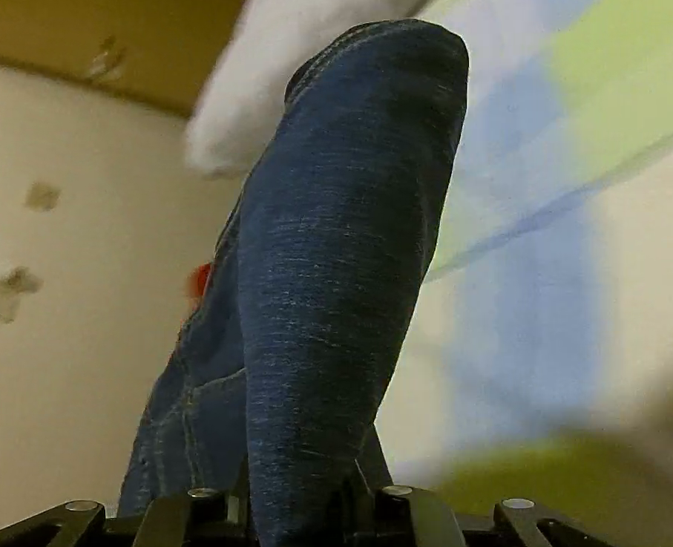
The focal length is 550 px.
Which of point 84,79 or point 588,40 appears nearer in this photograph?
point 588,40

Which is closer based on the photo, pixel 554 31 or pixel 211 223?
pixel 554 31

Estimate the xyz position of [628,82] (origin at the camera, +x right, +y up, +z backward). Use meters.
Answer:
(0.205, 0.138, -0.335)

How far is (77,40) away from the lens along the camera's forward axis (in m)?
1.675

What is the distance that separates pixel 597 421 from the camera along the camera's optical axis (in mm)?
286

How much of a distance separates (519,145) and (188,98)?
63.46 inches

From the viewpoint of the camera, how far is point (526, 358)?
13.94 inches

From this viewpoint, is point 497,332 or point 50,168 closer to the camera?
point 497,332

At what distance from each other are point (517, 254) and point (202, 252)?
4.811 ft

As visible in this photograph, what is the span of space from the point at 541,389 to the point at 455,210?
196 mm

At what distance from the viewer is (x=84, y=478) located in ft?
4.509

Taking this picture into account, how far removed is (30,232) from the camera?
58.23 inches

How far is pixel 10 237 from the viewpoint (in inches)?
56.86

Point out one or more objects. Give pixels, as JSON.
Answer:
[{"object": "jeans", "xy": [344, 237]}]

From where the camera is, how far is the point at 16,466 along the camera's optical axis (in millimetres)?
1283

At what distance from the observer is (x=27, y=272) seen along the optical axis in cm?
144.9

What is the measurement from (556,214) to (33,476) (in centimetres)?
148.2

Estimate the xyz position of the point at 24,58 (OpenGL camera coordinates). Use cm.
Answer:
(-102.2, 76.2, -156.7)
